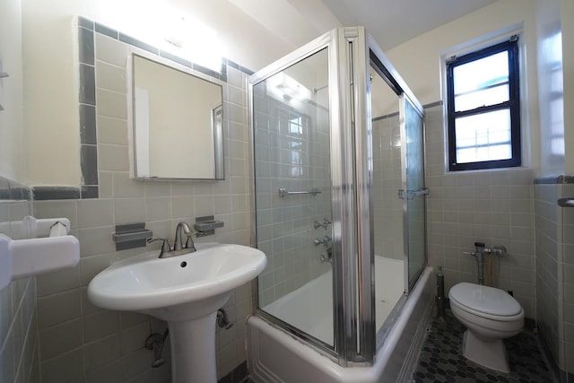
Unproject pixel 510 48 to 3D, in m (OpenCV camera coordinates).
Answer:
(1.78, -1.13, 1.68)

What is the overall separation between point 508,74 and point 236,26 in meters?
2.13

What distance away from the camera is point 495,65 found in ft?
5.75

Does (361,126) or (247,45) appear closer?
(361,126)

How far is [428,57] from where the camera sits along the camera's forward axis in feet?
6.16

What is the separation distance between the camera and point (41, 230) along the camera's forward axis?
2.08 ft

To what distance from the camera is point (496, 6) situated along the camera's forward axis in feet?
5.25

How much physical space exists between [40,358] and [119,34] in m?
1.20

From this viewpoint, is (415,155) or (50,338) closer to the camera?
(50,338)

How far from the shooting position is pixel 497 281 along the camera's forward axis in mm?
1654

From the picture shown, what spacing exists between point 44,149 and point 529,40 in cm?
283

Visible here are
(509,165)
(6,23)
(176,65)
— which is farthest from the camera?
(509,165)

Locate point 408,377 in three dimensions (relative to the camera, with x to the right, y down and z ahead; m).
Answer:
(0.70, 1.06, 1.21)

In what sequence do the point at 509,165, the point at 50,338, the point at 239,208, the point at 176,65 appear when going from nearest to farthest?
1. the point at 50,338
2. the point at 176,65
3. the point at 239,208
4. the point at 509,165

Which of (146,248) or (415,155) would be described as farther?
(415,155)

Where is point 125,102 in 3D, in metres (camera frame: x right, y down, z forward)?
(-0.66, -0.36, 0.86)

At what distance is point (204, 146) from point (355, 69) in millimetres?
793

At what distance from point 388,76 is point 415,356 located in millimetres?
1733

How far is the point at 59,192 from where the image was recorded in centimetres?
73

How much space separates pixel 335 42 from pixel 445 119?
1.57 meters

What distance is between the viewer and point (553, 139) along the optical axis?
1.23 metres

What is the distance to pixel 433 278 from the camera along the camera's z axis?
1.84 metres

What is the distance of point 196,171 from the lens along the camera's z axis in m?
1.06
